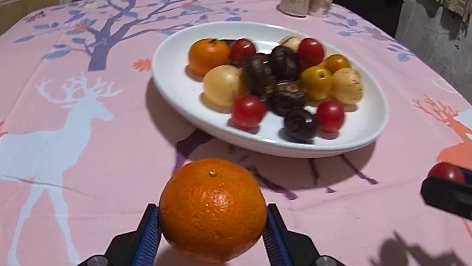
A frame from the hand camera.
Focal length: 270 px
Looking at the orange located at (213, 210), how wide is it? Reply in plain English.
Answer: Width-wise, the orange located at (213, 210) comes in at 0.043m.
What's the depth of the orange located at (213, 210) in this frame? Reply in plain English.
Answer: From where the picture was taken, the orange located at (213, 210) is about 0.099m away.
